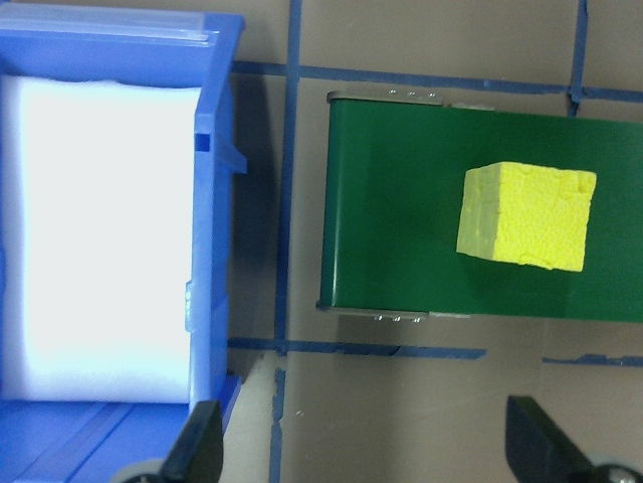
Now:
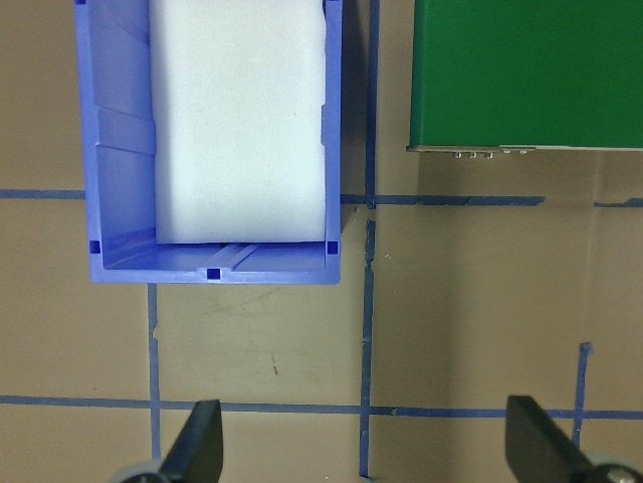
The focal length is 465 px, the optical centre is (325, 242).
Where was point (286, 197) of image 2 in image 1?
[170, 349]
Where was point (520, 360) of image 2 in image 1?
out of view
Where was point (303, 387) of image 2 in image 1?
out of view
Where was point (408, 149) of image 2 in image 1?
[318, 308]
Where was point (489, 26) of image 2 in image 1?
[418, 168]
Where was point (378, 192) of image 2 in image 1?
[289, 337]
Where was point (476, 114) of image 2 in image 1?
[400, 272]
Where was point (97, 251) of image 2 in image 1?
out of view
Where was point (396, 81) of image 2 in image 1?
[314, 207]
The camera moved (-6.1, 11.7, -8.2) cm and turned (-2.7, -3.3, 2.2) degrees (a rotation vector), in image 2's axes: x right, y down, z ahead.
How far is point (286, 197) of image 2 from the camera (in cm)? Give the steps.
In image 1: (170, 349)
Lens distortion: small
With the camera's turn undone = (170, 349) rotated by (2.7, 3.3, -2.2) degrees = (204, 330)
Disparity in y = 330 − 197 = 133 px
Pixels from centre = 330 − 242 = 88 px
Depth = (focal length × move down − pixels from centre × move ahead) / disparity = (465 × 11.7 − 88 × (-8.2)) / 133 = (5440.5 − (-721.6)) / 133 = 6162.1 / 133 = 46.3 cm
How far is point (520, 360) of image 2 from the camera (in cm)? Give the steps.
In image 1: out of view, so can't triangulate
Depth ≈ 51.2 cm
